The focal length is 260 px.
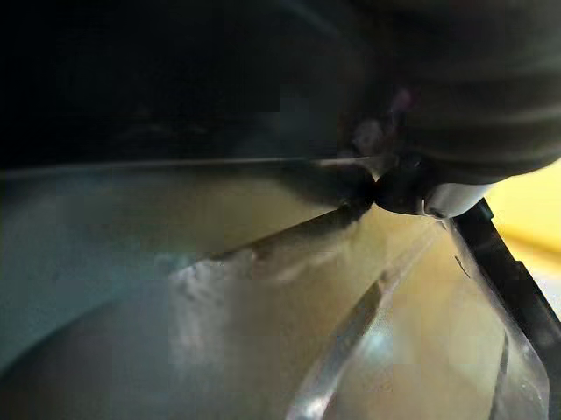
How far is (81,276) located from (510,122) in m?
0.072

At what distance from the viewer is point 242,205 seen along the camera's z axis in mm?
62

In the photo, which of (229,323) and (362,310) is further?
(362,310)

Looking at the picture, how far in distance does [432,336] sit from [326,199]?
0.268 ft

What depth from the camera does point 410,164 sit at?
0.093 meters

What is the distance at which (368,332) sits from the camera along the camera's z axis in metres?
0.089

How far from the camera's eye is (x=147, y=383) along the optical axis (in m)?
0.041

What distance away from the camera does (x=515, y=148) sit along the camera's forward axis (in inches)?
1.73

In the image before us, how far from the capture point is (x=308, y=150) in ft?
0.236

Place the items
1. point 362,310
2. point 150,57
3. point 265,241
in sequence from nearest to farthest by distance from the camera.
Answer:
point 150,57 < point 265,241 < point 362,310

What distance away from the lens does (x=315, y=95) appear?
0.059m

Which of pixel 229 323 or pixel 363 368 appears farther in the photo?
pixel 363 368

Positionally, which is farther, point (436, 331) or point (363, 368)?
point (436, 331)

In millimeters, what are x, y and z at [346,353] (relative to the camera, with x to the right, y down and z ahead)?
(17, 39, 76)

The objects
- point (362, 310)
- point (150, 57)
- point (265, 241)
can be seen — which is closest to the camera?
point (150, 57)

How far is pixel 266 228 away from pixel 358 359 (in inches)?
2.00

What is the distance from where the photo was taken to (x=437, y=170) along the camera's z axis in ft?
0.251

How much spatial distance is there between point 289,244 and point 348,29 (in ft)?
0.158

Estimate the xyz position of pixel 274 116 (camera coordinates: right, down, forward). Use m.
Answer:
(-0.003, -0.023, 0.059)

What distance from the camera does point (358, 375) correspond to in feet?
0.269

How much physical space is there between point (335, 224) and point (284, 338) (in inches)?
1.62

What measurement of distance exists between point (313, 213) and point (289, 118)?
0.027 m

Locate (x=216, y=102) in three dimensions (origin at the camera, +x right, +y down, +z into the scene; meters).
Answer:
(-0.014, -0.023, 0.051)
